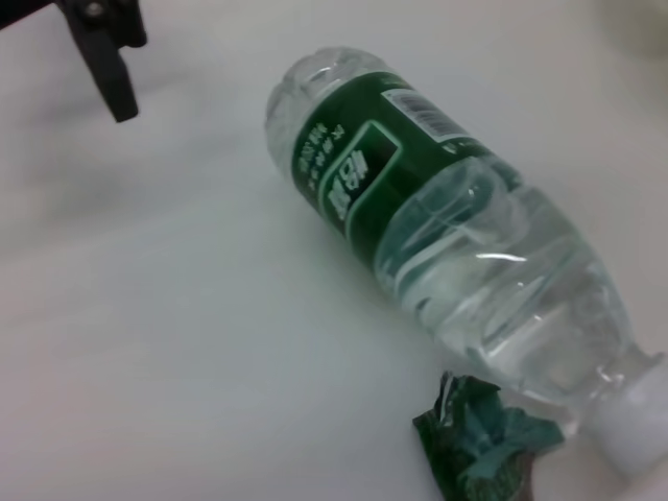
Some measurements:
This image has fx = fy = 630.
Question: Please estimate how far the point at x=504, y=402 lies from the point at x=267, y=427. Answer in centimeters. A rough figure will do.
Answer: 8

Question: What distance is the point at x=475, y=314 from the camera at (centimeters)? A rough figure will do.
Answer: 19

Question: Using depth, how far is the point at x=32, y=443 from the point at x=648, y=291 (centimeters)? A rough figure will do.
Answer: 23

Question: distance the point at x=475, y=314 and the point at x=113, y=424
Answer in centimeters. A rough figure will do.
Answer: 13

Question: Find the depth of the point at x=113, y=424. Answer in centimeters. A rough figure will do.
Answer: 23

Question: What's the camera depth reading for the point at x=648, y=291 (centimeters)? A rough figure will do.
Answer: 23

